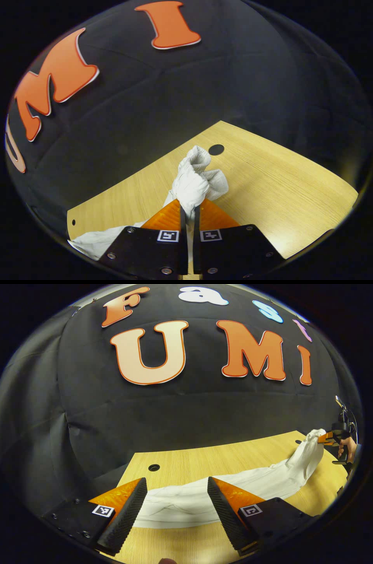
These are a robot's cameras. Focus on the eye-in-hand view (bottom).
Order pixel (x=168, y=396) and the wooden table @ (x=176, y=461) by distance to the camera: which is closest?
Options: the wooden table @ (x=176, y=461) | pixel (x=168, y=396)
pixel (x=168, y=396)
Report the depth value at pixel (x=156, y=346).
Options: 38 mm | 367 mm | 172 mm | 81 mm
367 mm
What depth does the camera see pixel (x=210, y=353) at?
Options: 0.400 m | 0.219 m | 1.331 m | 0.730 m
0.400 m
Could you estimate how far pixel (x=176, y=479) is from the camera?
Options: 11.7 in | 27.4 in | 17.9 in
17.9 in
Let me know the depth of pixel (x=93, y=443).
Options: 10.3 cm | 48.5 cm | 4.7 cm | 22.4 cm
48.5 cm
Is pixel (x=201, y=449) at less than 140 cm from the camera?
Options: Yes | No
Yes
